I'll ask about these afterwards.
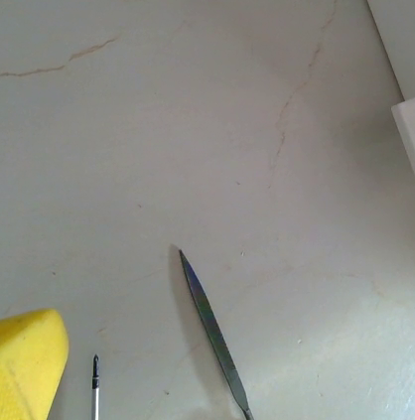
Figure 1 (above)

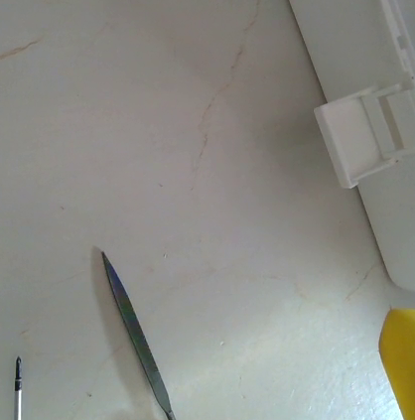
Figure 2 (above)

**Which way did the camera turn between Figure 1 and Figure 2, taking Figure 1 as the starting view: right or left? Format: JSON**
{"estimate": "right"}

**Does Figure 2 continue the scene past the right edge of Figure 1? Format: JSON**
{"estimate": "yes"}

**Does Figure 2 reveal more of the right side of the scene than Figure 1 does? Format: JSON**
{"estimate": "yes"}

